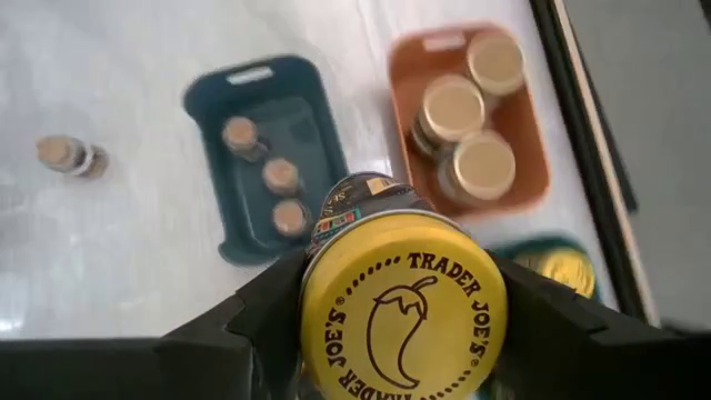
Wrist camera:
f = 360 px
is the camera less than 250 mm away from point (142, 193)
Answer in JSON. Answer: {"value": false}
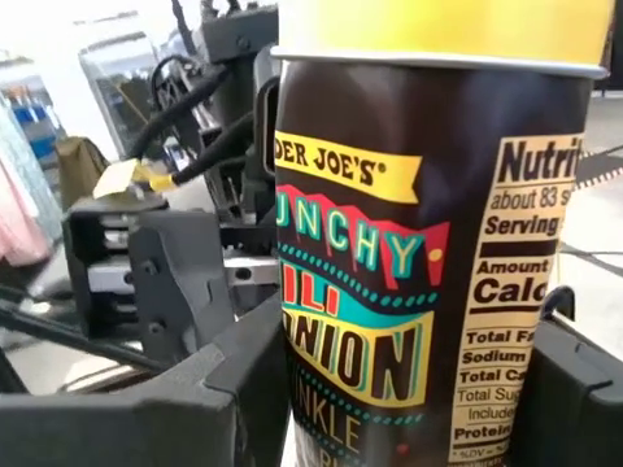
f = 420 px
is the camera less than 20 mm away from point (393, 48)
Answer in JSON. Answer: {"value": false}
